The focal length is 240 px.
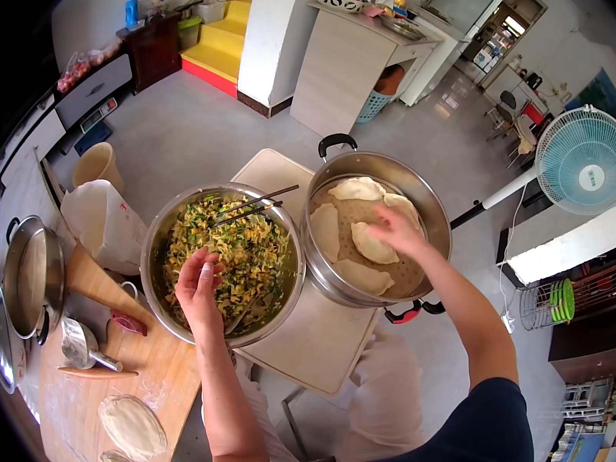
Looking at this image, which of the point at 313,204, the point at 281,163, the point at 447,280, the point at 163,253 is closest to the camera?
the point at 447,280

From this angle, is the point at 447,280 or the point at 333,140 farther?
the point at 333,140

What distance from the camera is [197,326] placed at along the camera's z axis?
296 mm

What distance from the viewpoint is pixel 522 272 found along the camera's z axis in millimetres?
1154

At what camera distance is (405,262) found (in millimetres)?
516

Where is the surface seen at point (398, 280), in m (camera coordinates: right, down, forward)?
(0.204, 0.112, 0.500)

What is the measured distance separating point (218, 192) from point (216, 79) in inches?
51.40

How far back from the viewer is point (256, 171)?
0.633 m

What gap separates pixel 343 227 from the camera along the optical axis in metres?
0.527

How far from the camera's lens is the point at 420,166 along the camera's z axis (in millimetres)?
1516

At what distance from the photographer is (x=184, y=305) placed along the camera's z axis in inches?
12.09

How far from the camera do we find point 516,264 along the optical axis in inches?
46.28

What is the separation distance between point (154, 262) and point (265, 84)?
1.127m

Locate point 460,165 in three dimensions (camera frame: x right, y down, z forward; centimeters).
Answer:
(125.1, -56.7, 162.5)

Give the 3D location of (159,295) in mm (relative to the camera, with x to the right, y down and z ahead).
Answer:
(-290, 119, 379)

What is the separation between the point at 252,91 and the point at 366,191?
1094 millimetres

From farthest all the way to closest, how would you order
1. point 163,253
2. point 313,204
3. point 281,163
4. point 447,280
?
point 281,163
point 313,204
point 163,253
point 447,280

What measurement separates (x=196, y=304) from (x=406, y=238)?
1.201 ft

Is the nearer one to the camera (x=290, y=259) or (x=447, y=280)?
(x=447, y=280)

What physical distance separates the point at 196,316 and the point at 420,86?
2080mm

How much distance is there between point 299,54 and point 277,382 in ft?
4.882

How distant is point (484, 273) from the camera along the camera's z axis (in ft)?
4.066
